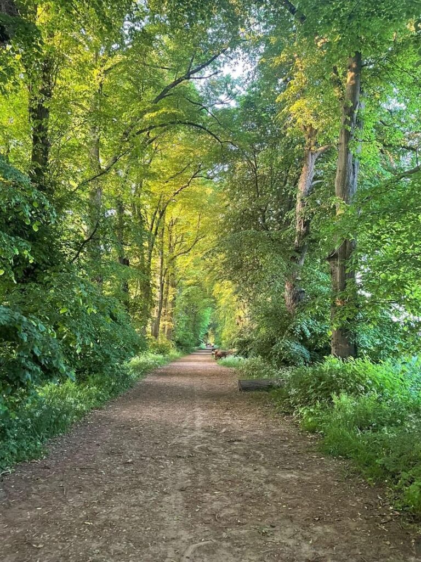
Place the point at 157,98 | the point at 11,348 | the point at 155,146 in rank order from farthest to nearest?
1. the point at 155,146
2. the point at 157,98
3. the point at 11,348

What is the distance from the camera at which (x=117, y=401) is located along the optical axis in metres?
9.57

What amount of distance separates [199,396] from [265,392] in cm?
196

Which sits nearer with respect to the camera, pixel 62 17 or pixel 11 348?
pixel 11 348

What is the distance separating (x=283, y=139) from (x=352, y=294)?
9298 mm

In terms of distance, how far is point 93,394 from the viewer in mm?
8828

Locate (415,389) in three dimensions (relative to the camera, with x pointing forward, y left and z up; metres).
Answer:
(7.04, -4.03, -2.13)

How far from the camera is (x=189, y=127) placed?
14023 mm

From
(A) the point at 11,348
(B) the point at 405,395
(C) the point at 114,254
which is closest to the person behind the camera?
(A) the point at 11,348

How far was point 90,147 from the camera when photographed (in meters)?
9.12

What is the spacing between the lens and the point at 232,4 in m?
8.78

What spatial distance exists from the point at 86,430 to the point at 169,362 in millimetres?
17554

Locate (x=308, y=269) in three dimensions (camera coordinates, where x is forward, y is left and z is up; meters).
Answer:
(12.82, -3.53, 0.40)

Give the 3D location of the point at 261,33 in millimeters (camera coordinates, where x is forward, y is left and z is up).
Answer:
(10891, -1544, 7536)

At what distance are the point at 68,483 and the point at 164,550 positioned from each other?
1872 millimetres

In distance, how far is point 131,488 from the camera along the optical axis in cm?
412

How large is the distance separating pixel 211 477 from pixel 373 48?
8.68 metres

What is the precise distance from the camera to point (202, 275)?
28.4m

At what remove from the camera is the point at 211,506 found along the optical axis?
3697 mm

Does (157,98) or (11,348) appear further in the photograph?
(157,98)

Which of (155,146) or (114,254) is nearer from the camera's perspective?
(114,254)

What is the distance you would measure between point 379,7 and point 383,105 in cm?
550

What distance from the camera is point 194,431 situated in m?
6.70
